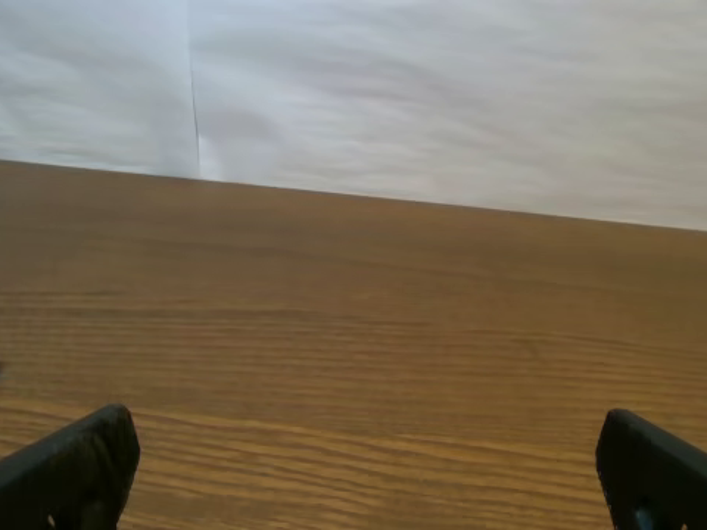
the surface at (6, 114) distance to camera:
62 cm
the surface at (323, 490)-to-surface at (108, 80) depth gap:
32 cm
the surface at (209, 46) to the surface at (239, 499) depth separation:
30 cm
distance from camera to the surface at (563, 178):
61 cm
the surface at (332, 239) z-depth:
53 cm
